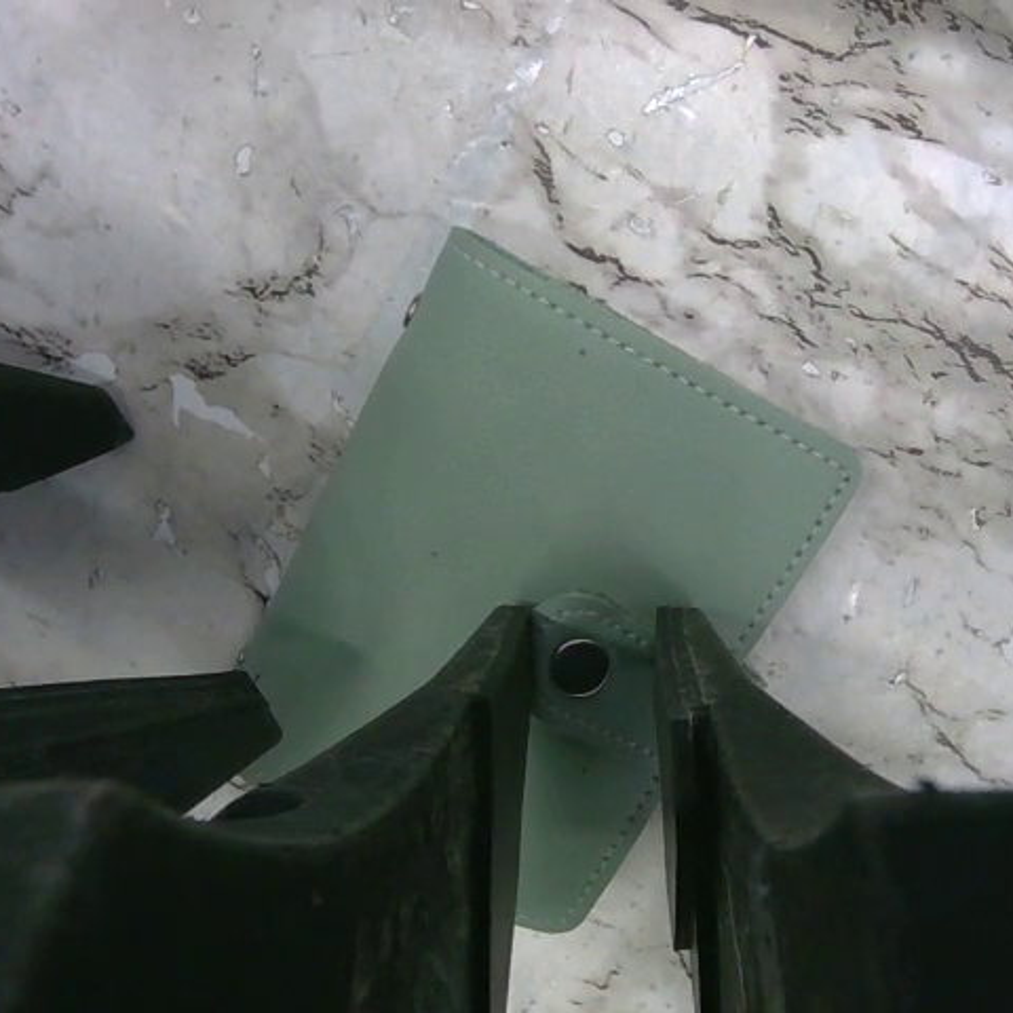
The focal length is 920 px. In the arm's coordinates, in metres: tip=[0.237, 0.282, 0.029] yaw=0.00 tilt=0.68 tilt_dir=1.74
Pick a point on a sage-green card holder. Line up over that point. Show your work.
Sage-green card holder: pixel (575, 480)
Spot straight below the gripper: (607, 607)
Gap right in the image ≈ -0.006 m
Gap up in the image ≈ 0.021 m
Image right, in the arm's axes = (cos(yaw), sin(yaw)) = (cos(0.00), sin(0.00)) = (1.000, 0.000)
Image up, in the arm's axes = (-sin(yaw), cos(yaw)) = (0.000, 1.000)
Move = gap right · image right + gap up · image up = -0.006 · (1.000, 0.000) + 0.021 · (0.000, 1.000) = (-0.006, 0.021) m
Target = tip + move = (0.237, 0.282) + (-0.006, 0.021) = (0.231, 0.303) m
Distance to move = √((-0.006)² + 0.021²) = 0.022 m
Lined up already (within 0.02 m)? 0.022 ≥ 0.02, so no
